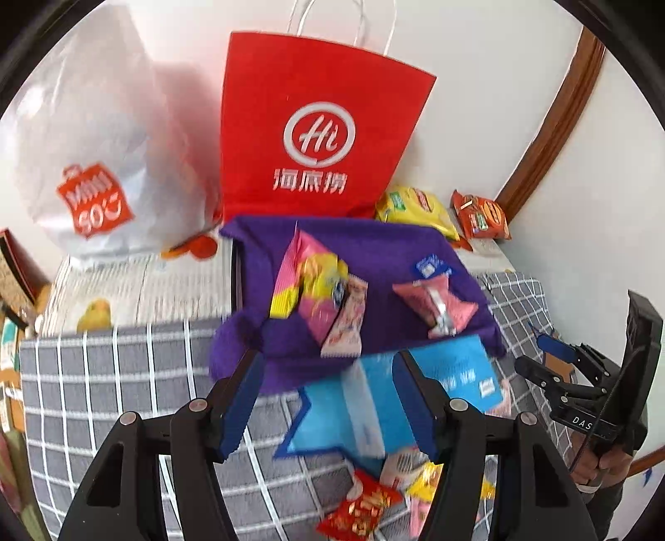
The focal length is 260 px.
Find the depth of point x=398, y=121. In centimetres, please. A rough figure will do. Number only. 25
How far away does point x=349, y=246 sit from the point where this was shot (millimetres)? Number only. 367
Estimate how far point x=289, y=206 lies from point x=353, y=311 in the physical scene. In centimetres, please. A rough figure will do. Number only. 17
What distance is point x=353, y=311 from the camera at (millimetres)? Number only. 271
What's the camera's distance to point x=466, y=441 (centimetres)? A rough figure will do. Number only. 5
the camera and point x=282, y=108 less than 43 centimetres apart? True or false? True.
